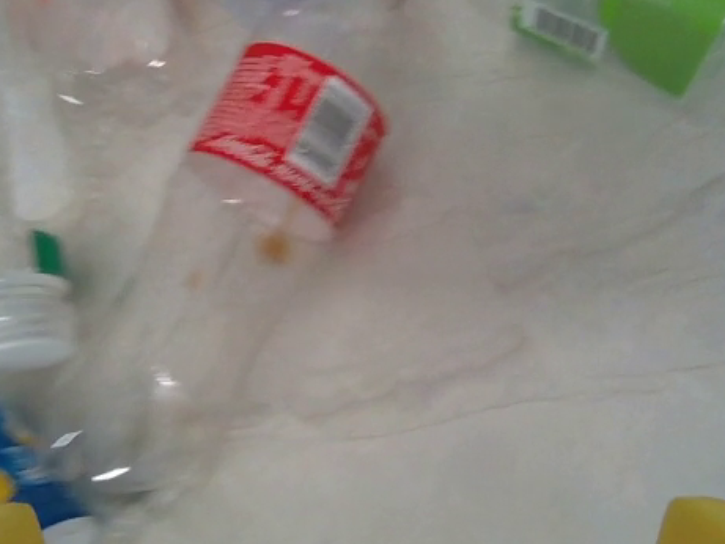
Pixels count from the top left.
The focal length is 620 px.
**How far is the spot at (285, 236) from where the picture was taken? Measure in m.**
0.250 m.

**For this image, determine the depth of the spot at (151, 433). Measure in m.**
0.242 m.

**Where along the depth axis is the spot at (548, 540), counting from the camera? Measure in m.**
0.208 m.

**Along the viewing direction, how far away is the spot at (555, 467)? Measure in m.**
0.214 m.

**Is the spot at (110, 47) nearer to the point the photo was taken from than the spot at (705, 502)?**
No.

